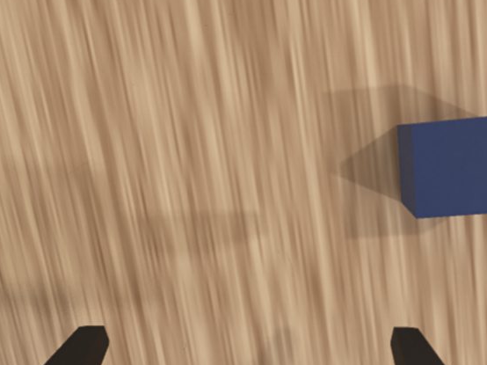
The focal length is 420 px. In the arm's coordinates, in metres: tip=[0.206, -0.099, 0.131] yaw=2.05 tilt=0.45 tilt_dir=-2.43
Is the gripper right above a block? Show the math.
Block: pixel (457, 166)
Where the gripper would land: (276, 267)
Gap right in the picture ≈ 0.065 m
Gap up in the picture ≈ 0.049 m
Picture right, in the arm's axes = (cos(yaw), sin(yaw)) = (cos(2.05), sin(2.05)) = (-0.461, 0.887)
Picture up, in the arm's axes = (-sin(yaw), cos(yaw)) = (-0.887, -0.461)
Move = gap right × picture right + gap up × picture up = 0.065 × (-0.461, 0.887) + 0.049 × (-0.887, -0.461) = (-0.073, 0.035) m
Goal = tip + move = (0.206, -0.099) + (-0.073, 0.035) = (0.133, -0.064) m
Distance to move = √((-0.073)² + 0.035²) = 0.081 m
Lined up (within 0.02 m)? 0.081 ≥ 0.02, so no
